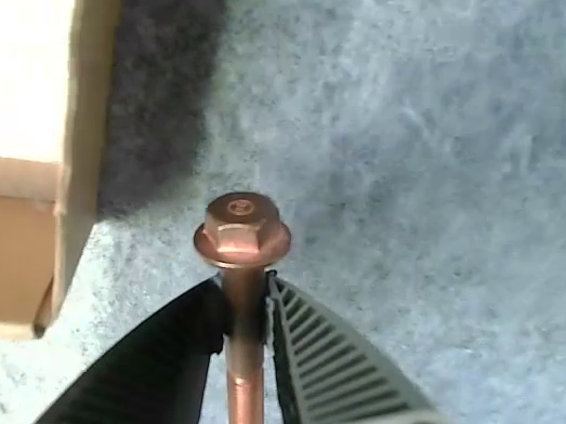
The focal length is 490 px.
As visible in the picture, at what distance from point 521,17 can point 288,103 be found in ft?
0.223

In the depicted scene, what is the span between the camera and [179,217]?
154 mm

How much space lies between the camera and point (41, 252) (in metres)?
0.127

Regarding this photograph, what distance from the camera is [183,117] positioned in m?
0.140

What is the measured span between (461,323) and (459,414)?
1.97 inches

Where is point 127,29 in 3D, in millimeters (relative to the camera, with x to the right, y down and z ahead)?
(-41, -48, 127)

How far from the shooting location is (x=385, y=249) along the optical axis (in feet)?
0.555

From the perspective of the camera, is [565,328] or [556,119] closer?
[556,119]

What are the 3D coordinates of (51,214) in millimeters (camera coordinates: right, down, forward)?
(-69, 1, 142)

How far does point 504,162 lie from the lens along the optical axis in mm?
159

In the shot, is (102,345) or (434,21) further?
(102,345)

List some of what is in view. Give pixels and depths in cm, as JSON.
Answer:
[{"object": "cardboard box", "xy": [88, 119], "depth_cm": 11.1}, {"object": "copper-coloured bolt", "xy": [242, 281], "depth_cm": 11.5}, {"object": "grey carpeted counter", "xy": [434, 153], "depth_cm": 15.5}]

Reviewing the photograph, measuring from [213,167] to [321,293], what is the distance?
6.1cm

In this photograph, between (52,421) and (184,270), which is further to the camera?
(184,270)

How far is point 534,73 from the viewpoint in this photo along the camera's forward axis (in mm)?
147

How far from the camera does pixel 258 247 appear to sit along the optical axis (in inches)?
4.26

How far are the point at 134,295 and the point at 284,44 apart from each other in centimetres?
9.6

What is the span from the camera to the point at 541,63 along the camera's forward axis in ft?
0.479
